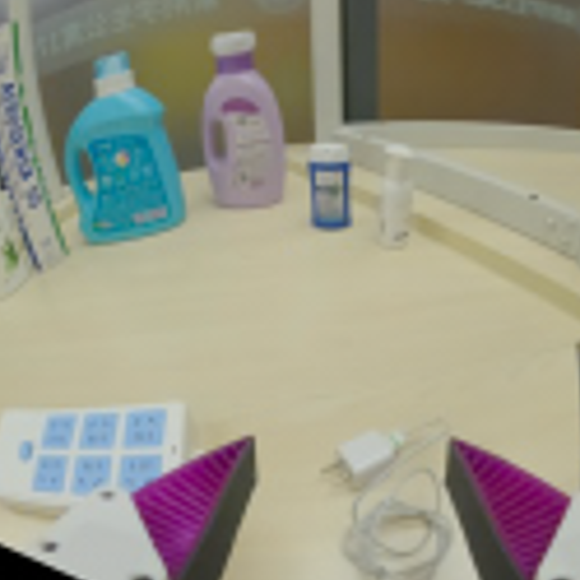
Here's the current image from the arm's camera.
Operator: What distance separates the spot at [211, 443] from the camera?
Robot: 30.2 cm
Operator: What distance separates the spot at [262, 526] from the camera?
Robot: 24.2 cm
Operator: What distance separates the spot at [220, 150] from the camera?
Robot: 59.3 cm
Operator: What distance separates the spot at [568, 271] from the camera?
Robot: 38.2 cm
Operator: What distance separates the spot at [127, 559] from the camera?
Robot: 7.2 cm
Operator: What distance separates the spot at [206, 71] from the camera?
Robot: 79.4 cm
